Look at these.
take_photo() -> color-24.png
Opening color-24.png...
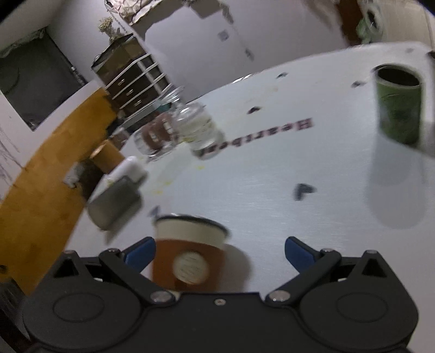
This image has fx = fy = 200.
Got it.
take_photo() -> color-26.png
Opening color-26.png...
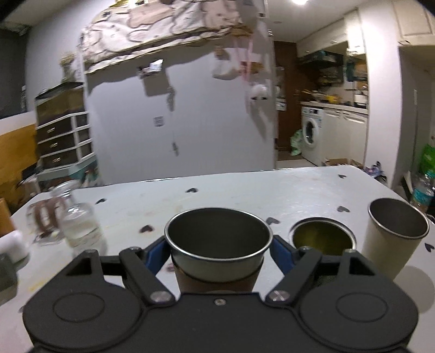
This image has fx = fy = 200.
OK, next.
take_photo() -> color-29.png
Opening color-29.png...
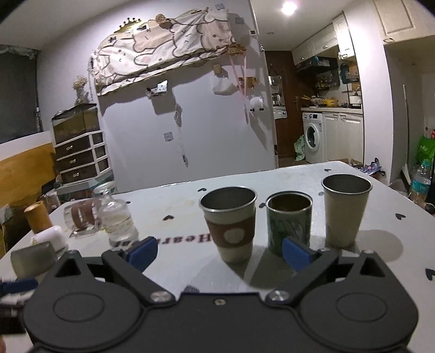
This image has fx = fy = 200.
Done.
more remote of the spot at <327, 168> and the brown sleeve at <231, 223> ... the spot at <327, 168>
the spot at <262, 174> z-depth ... 65.2 centimetres
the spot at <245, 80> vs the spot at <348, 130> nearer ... the spot at <245, 80>
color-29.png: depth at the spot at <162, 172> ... 130.0 centimetres
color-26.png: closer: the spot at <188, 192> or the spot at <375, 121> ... the spot at <188, 192>
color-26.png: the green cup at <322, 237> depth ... 20.0 centimetres
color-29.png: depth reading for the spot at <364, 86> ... 133.3 centimetres
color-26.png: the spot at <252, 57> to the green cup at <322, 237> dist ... 105.2 centimetres
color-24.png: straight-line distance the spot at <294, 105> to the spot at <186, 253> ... 32.2 centimetres
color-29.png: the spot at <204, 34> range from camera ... 96.2 centimetres
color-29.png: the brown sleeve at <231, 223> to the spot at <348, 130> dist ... 216.3 centimetres
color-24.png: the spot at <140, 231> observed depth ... 33.1 centimetres
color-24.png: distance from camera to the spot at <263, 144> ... 31.1 centimetres
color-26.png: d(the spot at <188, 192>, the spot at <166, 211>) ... 9.0 centimetres
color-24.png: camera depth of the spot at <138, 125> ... 117.2 centimetres
